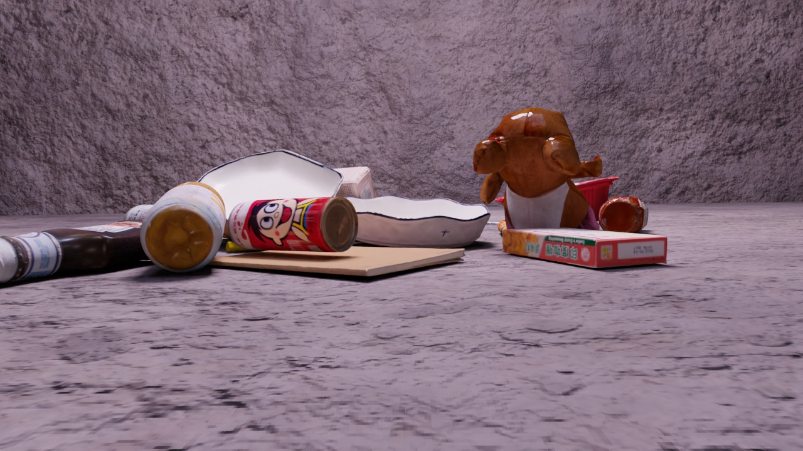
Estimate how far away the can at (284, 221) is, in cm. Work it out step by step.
Opposite edges: (228, 224), (358, 224)
Actual span ~ 13.0 cm
Span in the image = 358 - 228 = 130 px
Focal length ~ 580 px
Depth = focal length * actual span / span in the image = 580 * 13.0 / 130 = 58.0 cm
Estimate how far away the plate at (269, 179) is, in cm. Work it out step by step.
Opposite edges: (198, 180), (341, 176)
Actual span ~ 19.8 cm
Span in the image = sqrt((341 - 198)**2 + (180 - 176)**2) = 143 px
Depth = focal length * actual span / span in the image = 580 * 19.8 / 143 = 80.3 cm
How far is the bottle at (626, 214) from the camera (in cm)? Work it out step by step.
Opposite edges: (599, 214), (648, 214)
Actual span ~ 7.4 cm
Span in the image = 648 - 599 = 49 px
Depth = focal length * actual span / span in the image = 580 * 7.4 / 49 = 87.6 cm
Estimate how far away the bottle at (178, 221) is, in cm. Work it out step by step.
Opposite edges: (184, 182), (184, 272)
Actual span ~ 8.9 cm
Span in the image = 272 - 182 = 90 px
Depth = focal length * actual span / span in the image = 580 * 8.9 / 90 = 57.4 cm
